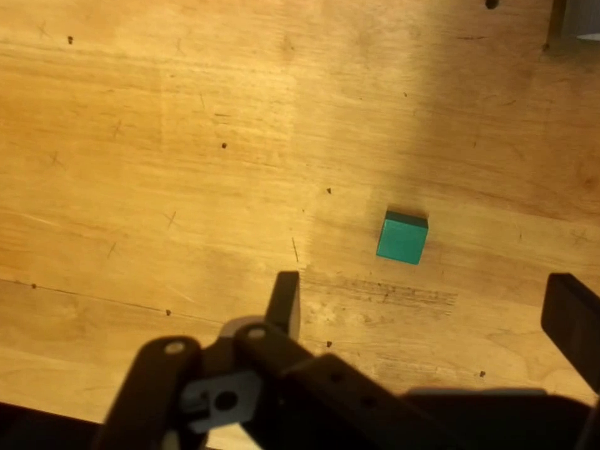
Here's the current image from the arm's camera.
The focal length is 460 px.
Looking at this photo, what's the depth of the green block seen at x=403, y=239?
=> Around 34.8 cm.
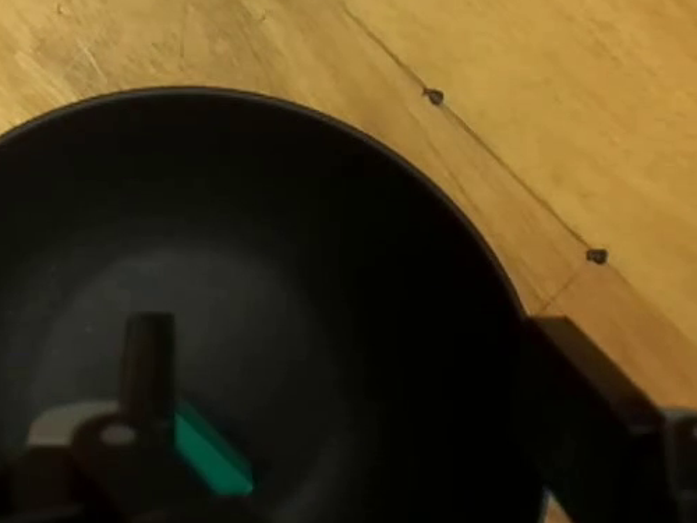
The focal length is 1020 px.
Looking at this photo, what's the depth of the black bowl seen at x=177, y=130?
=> Around 26.1 cm.
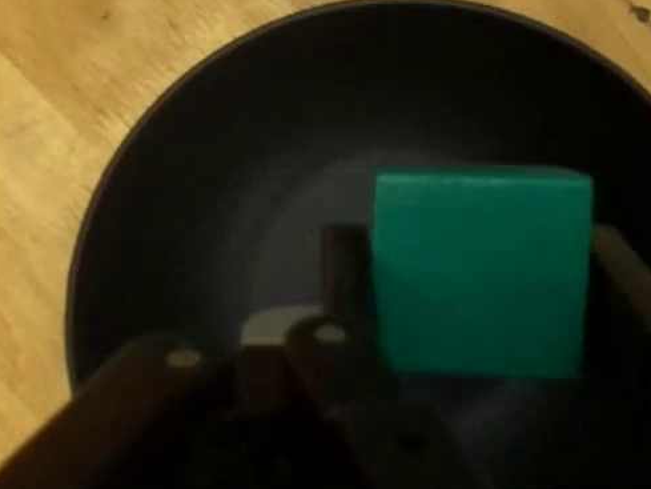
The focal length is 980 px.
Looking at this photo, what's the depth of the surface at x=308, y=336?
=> Around 12.7 cm.
